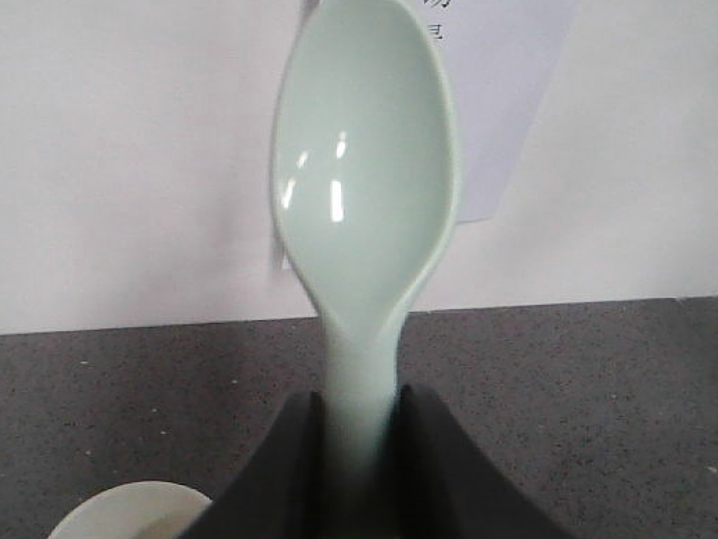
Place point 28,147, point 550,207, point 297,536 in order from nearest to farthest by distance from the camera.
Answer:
point 297,536
point 28,147
point 550,207

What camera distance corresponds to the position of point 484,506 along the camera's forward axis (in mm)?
82

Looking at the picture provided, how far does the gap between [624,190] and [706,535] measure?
0.282 meters

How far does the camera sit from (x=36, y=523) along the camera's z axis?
0.448 m

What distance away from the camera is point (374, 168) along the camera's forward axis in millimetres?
130

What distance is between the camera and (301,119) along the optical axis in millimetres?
133

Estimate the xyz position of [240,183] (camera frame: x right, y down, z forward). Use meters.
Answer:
(-0.088, -0.064, 0.511)

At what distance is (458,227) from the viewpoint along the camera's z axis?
1.943 feet

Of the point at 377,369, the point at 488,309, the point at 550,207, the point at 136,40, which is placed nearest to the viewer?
the point at 377,369

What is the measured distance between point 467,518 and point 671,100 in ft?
1.808

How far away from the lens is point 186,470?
1.614 ft

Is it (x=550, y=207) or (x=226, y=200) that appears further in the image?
(x=550, y=207)

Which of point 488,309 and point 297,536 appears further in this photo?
point 488,309

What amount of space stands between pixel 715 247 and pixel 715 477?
23.8cm

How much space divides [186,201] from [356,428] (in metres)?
0.427

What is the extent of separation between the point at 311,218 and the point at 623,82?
470 mm

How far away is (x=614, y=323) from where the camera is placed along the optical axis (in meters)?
0.687

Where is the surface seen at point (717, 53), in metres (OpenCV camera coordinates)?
(0.272, -0.164, 0.530)

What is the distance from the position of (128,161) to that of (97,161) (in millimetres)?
19

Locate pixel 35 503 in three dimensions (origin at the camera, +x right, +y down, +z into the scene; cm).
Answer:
(-21.2, 15.3, 45.8)

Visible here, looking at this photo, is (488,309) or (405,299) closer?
(405,299)

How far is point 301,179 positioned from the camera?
0.131 m

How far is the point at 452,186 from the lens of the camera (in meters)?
0.129
